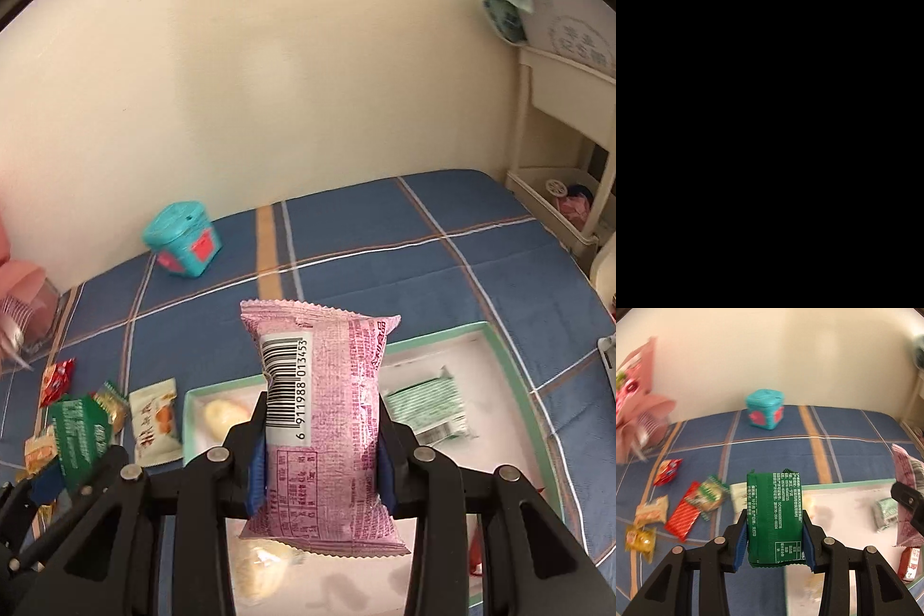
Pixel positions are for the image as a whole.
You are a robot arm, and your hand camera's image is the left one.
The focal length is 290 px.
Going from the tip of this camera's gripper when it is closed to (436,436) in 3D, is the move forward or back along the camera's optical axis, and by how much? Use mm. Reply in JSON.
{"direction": "forward", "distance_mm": 63}

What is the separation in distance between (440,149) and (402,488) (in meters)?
0.537

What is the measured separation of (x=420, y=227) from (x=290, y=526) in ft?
1.250

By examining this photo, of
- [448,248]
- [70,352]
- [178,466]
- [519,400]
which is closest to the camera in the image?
[519,400]

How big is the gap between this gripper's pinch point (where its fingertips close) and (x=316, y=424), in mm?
42

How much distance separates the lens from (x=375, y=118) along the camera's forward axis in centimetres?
37.9

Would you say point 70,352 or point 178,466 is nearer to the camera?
point 178,466

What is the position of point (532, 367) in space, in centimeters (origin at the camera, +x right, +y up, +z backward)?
(22.7, -5.7, -22.6)

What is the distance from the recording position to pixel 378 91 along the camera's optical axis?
1.125 ft

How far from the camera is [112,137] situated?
1.034 feet

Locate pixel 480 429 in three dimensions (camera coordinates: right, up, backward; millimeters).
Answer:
(151, -105, -206)

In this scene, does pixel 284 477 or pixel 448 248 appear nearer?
pixel 284 477

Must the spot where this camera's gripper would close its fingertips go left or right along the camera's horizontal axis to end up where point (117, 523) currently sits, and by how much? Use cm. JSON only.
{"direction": "left", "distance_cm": 5.5}

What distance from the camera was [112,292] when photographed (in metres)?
0.430

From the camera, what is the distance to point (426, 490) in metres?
0.060

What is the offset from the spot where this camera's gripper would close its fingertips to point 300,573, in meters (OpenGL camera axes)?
(-0.014, -0.171, -0.036)

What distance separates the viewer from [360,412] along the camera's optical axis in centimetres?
8.7

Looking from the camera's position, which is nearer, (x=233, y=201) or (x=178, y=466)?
(x=178, y=466)

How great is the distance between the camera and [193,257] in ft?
1.235

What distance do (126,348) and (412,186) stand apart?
505 millimetres

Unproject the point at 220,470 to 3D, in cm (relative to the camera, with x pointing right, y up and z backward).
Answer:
(-2.4, -4.4, -6.7)

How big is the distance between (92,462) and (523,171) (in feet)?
2.410

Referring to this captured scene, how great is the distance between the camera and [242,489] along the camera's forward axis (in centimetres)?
6.4

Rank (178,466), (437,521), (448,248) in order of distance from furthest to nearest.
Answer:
1. (448,248)
2. (178,466)
3. (437,521)

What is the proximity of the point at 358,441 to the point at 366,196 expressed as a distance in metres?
0.421

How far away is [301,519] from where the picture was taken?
2.91 inches
